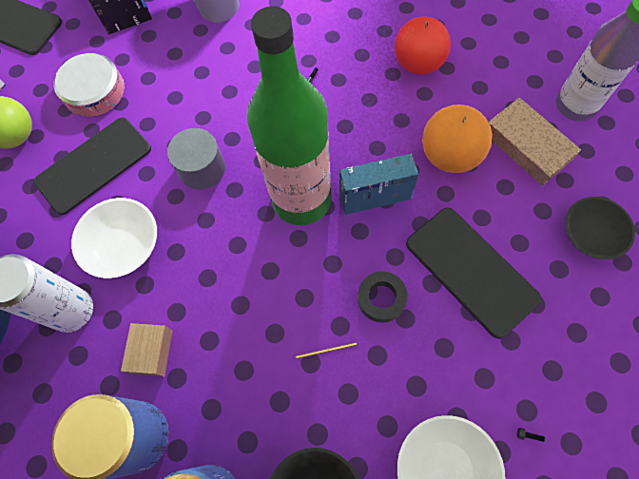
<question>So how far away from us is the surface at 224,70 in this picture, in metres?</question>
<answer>About 0.738 meters</answer>
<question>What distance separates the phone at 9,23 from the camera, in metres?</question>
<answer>About 0.774 meters</answer>
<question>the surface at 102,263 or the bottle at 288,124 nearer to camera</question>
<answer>The bottle at 288,124</answer>
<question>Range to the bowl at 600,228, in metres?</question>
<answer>About 0.628 meters</answer>
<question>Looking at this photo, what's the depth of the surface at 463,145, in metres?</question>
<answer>About 0.603 meters</answer>
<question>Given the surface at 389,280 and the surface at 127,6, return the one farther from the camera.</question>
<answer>The surface at 127,6</answer>
